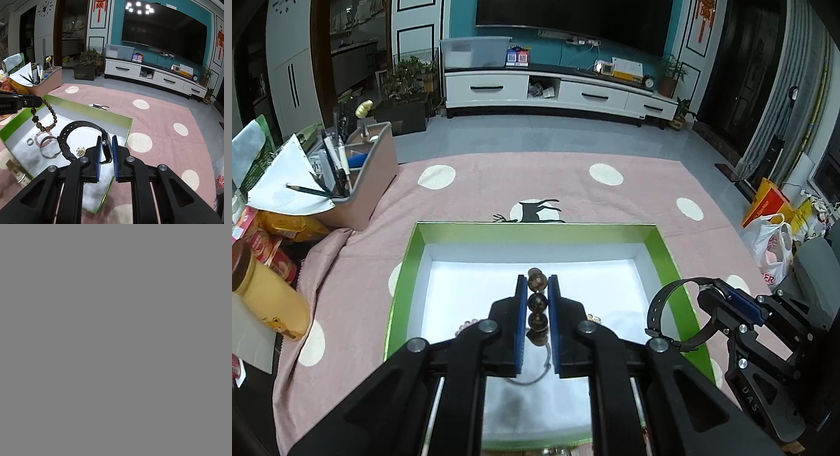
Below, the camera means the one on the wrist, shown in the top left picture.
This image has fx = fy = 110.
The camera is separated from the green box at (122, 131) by 0.3 m.
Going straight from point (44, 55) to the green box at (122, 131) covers 3.0 m.
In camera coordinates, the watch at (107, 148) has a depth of 0.1 m.
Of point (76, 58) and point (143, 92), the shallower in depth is point (143, 92).
